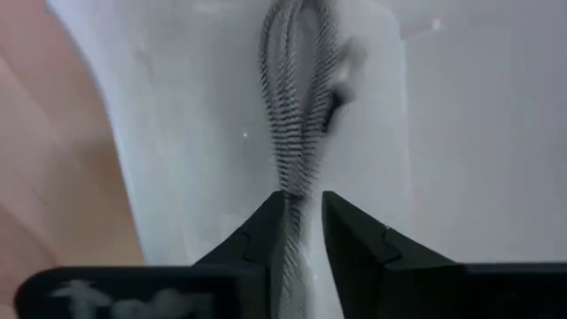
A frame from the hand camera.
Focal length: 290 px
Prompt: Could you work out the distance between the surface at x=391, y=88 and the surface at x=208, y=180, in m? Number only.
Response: 0.108

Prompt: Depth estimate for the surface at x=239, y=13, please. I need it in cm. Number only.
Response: 12.6

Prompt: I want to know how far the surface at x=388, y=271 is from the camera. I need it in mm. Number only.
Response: 58

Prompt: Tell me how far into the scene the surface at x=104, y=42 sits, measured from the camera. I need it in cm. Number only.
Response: 11.2

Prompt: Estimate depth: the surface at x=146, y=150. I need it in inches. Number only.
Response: 4.9

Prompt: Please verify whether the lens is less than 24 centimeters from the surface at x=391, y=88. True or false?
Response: true

